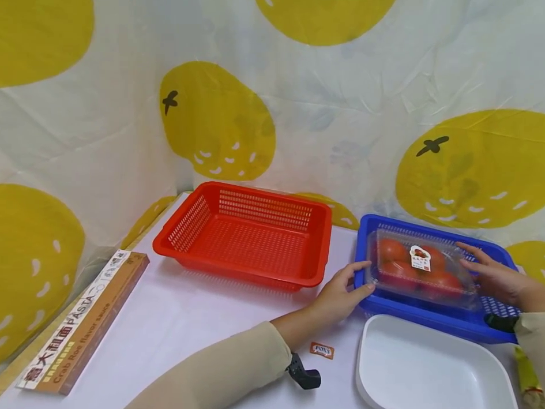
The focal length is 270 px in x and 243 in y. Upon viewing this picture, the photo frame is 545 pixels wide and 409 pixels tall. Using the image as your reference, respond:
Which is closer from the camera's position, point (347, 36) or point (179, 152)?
point (347, 36)

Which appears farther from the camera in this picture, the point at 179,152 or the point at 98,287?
the point at 179,152

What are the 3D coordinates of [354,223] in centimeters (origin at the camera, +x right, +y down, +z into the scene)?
(23.0, 6.1, 74.8)

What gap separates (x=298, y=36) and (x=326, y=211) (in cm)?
40.7

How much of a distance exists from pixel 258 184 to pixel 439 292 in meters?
0.506

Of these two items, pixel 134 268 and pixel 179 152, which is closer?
pixel 134 268

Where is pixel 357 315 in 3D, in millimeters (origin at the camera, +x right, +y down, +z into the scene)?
(180, 260, 564)

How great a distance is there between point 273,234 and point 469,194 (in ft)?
1.569

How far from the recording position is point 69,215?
50.5 cm

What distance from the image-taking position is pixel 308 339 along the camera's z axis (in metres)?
0.447

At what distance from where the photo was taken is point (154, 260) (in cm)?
64.9

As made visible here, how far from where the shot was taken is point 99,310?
0.518 meters

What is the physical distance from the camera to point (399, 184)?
0.614 metres

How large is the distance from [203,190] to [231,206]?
9.4 cm

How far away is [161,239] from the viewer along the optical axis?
22.47 inches

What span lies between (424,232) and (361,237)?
17.9cm

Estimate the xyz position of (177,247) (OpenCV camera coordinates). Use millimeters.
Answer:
(-213, 106, 619)

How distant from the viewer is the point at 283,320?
45.3cm

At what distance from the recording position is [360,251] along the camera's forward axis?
576 millimetres

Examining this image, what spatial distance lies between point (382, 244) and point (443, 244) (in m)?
0.154

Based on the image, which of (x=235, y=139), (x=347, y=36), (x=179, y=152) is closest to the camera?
(x=347, y=36)

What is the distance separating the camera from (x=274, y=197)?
708 millimetres

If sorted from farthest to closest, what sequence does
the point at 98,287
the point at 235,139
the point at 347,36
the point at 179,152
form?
1. the point at 179,152
2. the point at 235,139
3. the point at 98,287
4. the point at 347,36
